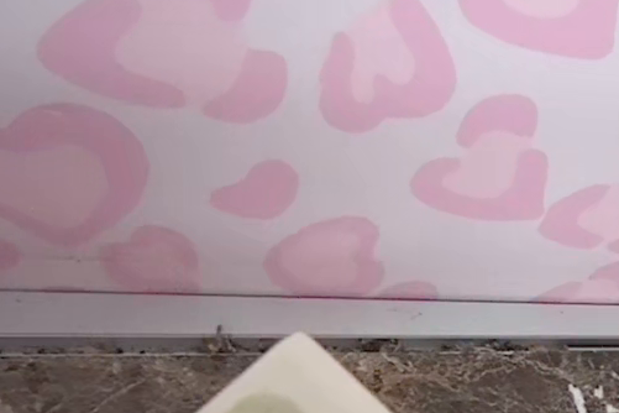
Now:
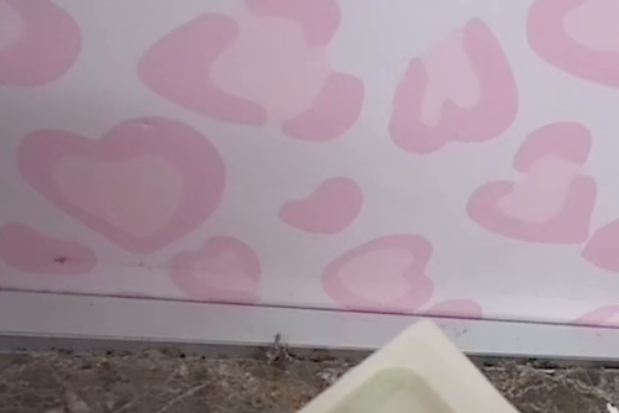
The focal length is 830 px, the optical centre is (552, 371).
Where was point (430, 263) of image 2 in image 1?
[378, 246]
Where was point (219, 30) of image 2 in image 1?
[121, 7]
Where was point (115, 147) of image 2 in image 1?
[24, 136]
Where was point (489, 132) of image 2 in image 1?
[428, 108]
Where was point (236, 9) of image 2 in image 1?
out of view
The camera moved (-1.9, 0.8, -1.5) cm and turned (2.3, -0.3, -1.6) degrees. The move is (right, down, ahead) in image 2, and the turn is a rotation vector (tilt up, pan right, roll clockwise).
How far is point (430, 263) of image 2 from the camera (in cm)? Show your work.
Match in image 1: (378, 246)
Lens distortion: small, but non-square pixels can throw off triangulation
Depth ≈ 41.7 cm
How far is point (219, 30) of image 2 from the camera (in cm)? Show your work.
Match in image 1: (121, 7)
Lens distortion: small, but non-square pixels can throw off triangulation
Depth ≈ 28.6 cm
